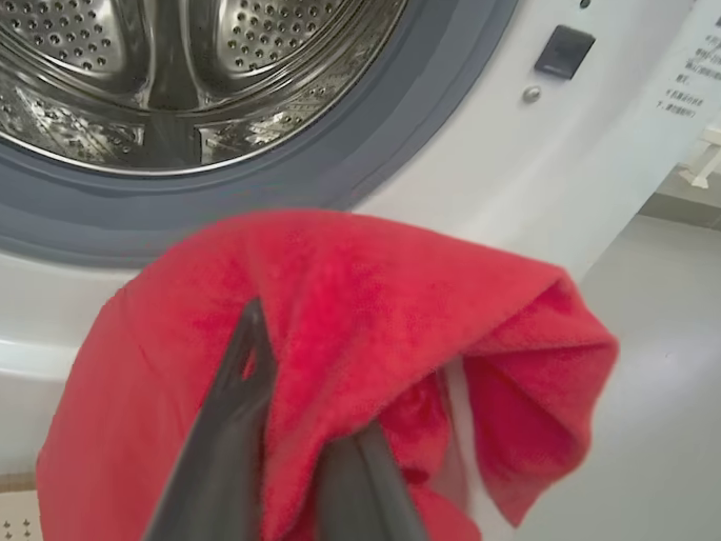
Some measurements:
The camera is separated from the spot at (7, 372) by 11 inches.
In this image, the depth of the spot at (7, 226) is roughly 9 inches.
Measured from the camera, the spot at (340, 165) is 10 inches away.
